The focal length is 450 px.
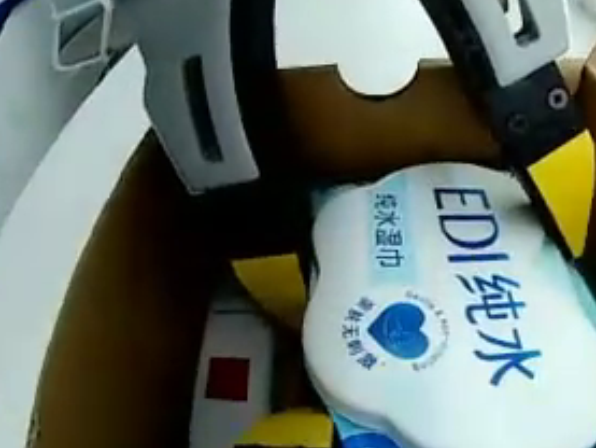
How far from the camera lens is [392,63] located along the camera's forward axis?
13.19 inches

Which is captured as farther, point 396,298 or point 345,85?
point 345,85

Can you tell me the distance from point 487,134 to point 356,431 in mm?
113

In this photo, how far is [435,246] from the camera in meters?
0.121

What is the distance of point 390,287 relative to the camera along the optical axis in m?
0.113

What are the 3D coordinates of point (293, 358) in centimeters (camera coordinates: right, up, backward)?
(-0.3, -4.4, -14.8)

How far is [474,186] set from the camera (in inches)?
5.40

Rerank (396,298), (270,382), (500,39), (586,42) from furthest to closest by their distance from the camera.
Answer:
(586,42), (270,382), (396,298), (500,39)

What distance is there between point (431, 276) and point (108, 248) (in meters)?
0.088

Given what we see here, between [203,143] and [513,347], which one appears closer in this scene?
[513,347]

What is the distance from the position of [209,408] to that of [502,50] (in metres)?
0.133

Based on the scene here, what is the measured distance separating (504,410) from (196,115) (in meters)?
0.101

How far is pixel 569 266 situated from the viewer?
11.0cm

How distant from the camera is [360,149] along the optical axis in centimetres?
16.8

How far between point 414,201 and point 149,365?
0.317 feet

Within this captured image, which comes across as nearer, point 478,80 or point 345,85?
point 478,80

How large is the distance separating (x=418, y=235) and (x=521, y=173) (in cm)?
3.4

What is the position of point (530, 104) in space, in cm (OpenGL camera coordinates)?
(5.5, 2.9, -9.6)

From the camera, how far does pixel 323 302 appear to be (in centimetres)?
11.6

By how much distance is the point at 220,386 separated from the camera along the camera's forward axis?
14.2 cm

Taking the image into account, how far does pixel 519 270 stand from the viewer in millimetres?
109

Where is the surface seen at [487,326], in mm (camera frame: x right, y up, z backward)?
(43, -25, -98)

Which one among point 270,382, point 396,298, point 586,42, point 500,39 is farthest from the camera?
point 586,42
